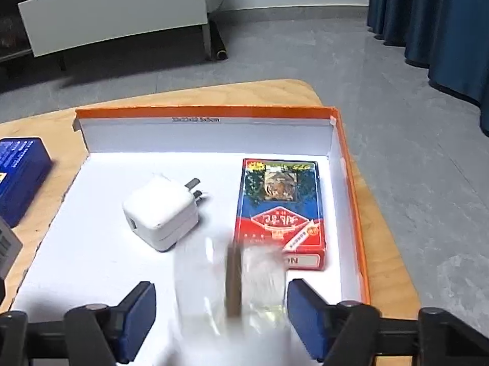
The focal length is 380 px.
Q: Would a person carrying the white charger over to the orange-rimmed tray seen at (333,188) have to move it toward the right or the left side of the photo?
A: right
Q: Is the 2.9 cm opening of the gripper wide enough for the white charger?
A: No
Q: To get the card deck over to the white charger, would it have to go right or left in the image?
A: left
